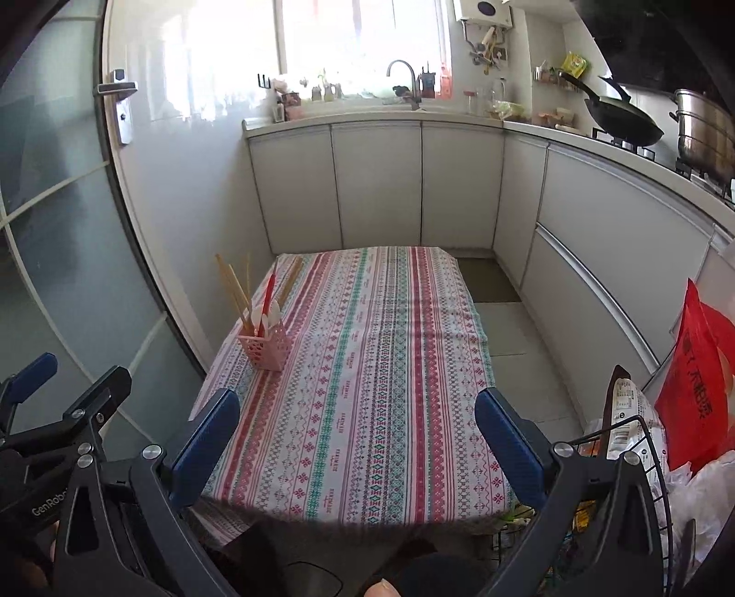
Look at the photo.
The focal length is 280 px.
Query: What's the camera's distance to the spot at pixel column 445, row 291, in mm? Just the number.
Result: 749
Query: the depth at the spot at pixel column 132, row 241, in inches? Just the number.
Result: 17
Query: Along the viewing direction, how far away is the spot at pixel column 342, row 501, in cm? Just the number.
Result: 36
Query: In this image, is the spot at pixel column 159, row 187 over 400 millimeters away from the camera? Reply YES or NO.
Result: YES
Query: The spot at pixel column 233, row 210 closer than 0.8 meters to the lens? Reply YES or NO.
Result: NO
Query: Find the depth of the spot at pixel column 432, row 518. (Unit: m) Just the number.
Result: 0.33
